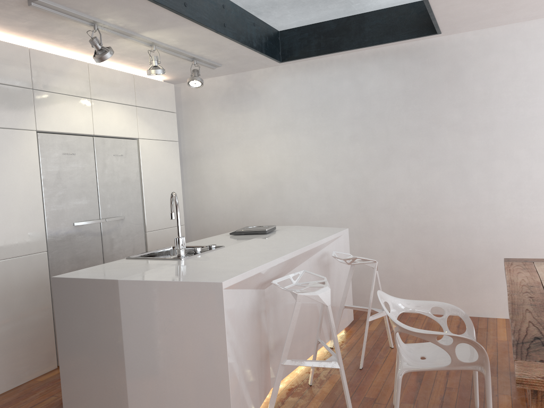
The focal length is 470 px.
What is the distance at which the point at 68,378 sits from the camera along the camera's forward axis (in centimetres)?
249

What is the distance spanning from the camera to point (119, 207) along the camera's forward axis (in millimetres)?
4306

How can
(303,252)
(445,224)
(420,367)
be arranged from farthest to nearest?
(445,224), (303,252), (420,367)

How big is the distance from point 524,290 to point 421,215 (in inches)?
84.0

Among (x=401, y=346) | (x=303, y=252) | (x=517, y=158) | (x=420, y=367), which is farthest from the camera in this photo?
(x=517, y=158)

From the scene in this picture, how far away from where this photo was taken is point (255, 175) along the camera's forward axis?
5053 mm

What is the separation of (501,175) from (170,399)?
325 centimetres

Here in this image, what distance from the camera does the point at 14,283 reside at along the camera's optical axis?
10.9 ft

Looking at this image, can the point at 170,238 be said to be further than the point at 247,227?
Yes

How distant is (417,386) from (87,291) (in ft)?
6.68

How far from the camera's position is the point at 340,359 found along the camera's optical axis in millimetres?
2641

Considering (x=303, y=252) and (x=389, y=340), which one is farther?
(x=389, y=340)

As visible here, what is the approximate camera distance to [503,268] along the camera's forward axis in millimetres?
4090

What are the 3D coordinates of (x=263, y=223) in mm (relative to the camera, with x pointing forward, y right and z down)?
(5054, -94, 208)

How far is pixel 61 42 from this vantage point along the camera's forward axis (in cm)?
365

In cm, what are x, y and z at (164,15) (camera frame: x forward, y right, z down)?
(321, -73, -129)

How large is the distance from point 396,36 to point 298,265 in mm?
2322

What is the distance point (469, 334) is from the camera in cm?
257

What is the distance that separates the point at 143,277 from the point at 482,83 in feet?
10.8

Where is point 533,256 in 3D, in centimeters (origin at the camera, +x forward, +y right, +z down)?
(399, 221, 44)

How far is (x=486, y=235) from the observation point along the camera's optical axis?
13.5 feet

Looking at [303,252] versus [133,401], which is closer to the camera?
[133,401]

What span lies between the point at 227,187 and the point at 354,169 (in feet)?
4.74
